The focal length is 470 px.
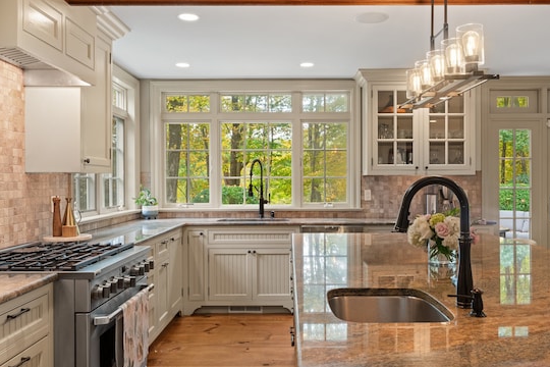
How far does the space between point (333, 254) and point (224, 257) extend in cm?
236

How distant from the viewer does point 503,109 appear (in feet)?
16.6

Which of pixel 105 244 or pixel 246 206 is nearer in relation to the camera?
pixel 105 244

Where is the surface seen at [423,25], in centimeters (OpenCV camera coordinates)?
(107, -114, 340)

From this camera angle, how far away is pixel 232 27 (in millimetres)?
3425

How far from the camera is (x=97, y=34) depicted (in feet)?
10.1

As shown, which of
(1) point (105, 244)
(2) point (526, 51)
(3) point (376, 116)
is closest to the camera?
(1) point (105, 244)

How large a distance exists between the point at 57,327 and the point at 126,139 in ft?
10.3

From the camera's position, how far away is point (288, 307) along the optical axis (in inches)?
180

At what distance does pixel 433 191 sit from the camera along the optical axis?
4918 mm

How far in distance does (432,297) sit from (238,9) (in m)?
2.29

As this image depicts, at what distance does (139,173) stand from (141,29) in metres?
1.98

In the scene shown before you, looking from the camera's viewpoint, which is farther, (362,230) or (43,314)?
(362,230)

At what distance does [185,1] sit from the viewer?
250cm

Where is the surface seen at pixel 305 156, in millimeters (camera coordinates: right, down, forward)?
(333, -298, 5234)

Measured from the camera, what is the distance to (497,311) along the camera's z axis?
1309 millimetres

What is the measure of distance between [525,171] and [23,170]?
15.6ft

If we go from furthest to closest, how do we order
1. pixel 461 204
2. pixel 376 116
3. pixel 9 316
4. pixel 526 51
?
pixel 376 116 > pixel 526 51 > pixel 9 316 > pixel 461 204

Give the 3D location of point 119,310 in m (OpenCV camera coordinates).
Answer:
(-0.77, 0.63, 2.40)

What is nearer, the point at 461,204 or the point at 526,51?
the point at 461,204

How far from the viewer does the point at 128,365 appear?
99.2 inches

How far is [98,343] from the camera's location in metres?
2.23

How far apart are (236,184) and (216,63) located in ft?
4.57
